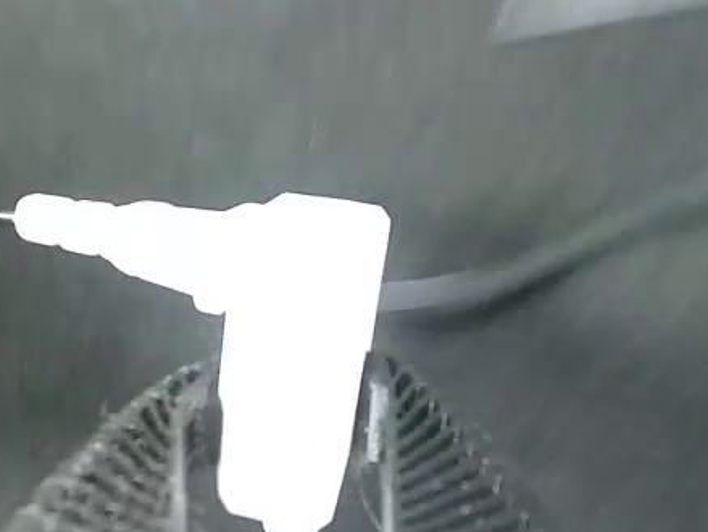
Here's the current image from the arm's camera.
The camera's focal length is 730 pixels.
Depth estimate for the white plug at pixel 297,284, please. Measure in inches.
Somewhere near 4.6 inches.
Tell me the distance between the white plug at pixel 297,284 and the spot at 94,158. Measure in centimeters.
9.9 centimeters or so.
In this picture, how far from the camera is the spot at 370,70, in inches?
It's about 7.4 inches away.
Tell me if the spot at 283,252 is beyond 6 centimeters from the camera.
yes
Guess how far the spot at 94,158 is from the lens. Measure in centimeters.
I'd say 19.0 centimeters.
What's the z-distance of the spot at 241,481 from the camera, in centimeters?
About 12.7 centimeters from the camera.
